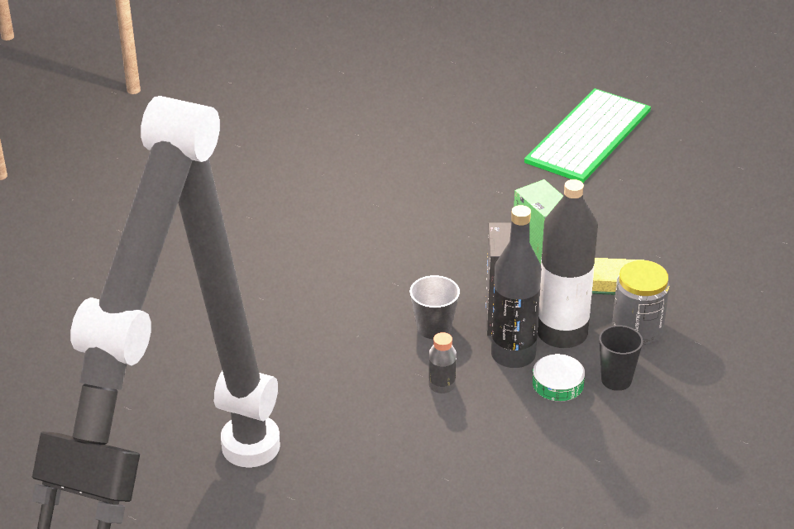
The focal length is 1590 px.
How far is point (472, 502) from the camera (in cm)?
242.8
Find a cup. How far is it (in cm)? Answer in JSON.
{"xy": [619, 355], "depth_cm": 255.8}
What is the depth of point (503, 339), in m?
2.632
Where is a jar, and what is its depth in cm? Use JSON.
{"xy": [642, 298], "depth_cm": 263.9}
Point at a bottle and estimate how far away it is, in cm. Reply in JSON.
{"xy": [516, 297], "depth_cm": 256.7}
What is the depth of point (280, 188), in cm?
306.6
